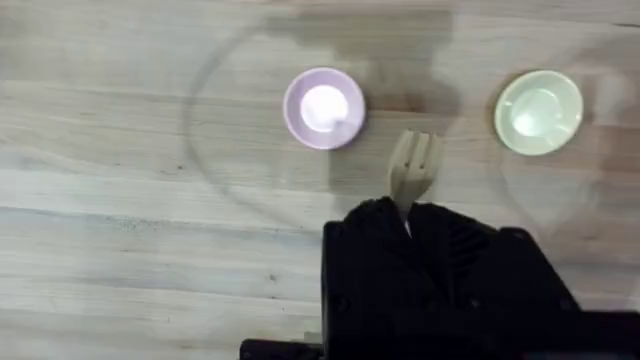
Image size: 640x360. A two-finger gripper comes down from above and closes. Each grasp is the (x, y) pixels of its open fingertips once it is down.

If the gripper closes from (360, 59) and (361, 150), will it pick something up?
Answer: No

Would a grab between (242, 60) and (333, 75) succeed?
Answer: No

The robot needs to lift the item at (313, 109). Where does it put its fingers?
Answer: [[280, 95], [367, 121]]

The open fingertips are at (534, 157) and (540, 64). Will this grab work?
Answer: Yes

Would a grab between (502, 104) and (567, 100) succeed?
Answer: No

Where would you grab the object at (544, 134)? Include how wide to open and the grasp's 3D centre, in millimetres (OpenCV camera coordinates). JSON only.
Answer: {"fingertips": [[518, 157], [551, 64]], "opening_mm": 90, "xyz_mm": [210, -69, 353]}

